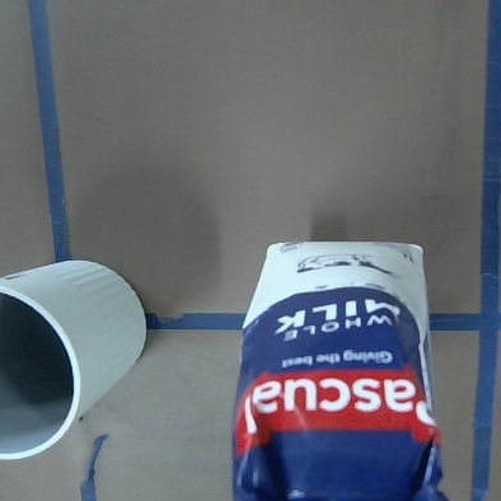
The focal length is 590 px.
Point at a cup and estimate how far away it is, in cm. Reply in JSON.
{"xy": [13, 355], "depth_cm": 33.6}
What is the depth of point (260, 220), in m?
0.331
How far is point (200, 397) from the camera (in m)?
0.359
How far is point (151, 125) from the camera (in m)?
0.327
